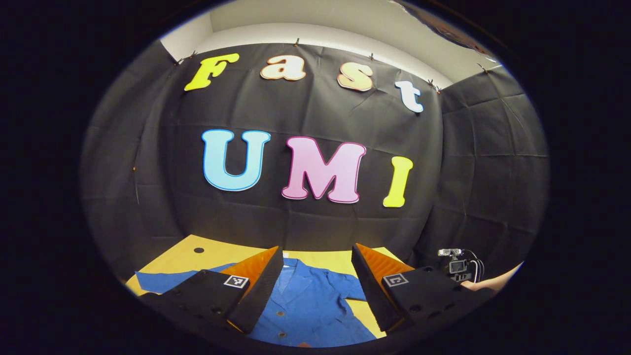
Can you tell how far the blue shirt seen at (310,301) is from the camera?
33.7 cm from the camera.
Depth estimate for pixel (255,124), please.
Pixel (255,124) sits about 65.3 cm away.
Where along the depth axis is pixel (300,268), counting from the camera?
50.8 cm.
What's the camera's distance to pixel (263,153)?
Somewhere near 67.5 cm.
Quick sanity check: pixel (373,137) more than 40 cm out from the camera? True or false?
True
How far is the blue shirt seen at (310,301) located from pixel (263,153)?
roughly 67.7 cm
